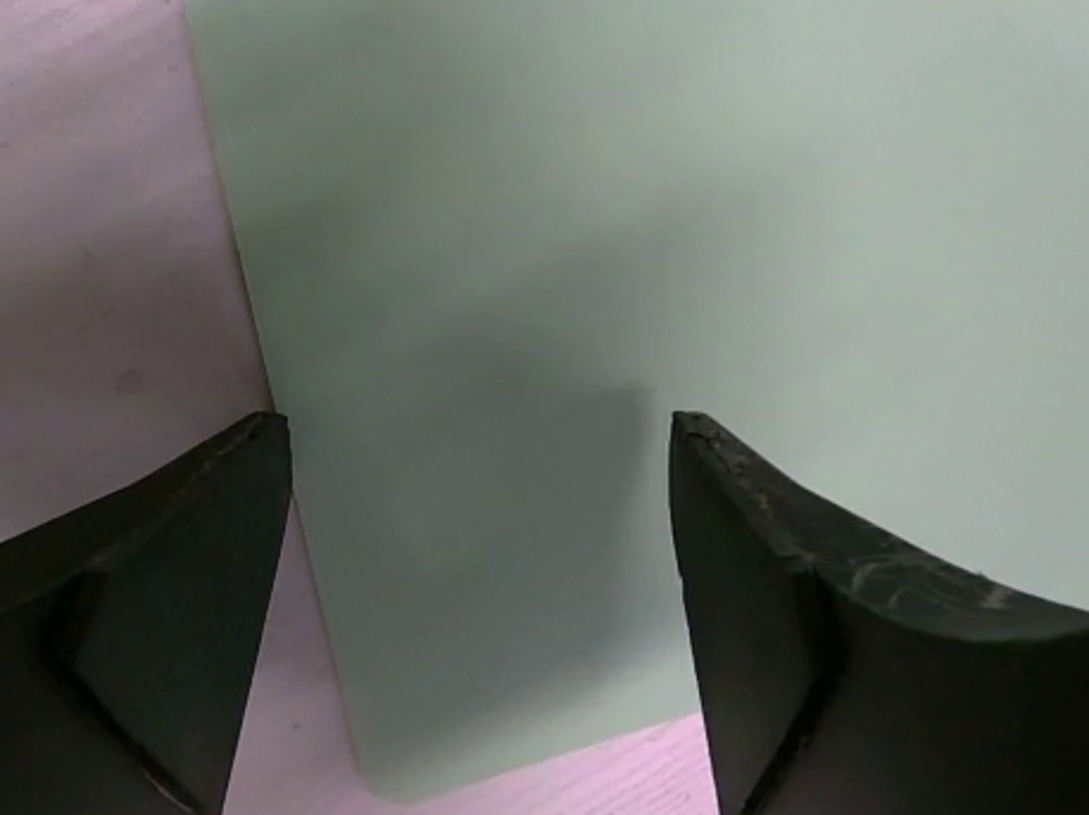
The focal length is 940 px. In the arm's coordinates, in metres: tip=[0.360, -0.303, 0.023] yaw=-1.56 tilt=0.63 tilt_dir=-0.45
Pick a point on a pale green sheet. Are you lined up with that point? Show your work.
Pale green sheet: at (821, 98)
Where the gripper would land if lowered straight down: (460, 408)
Gap right in the image ≈ 0.063 m
Gap up in the image ≈ 0.050 m
Image right, in the arm's axes = (cos(yaw), sin(yaw)) = (cos(-1.56), sin(-1.56)) = (0.011, -1.000)
Image up, in the arm's axes = (-sin(yaw), cos(yaw)) = (1.000, 0.011)
Move = gap right × image right + gap up × image up = 0.063 × (0.011, -1.000) + 0.050 × (1.000, 0.011) = (0.051, -0.062) m
Target = tip + move = (0.360, -0.303) + (0.051, -0.062) = (0.411, -0.365) m
Length of the move = √(0.051² + (-0.062)²) = 0.080 m
Lined up (within 0.02 m)? 0.080 ≥ 0.02, so no
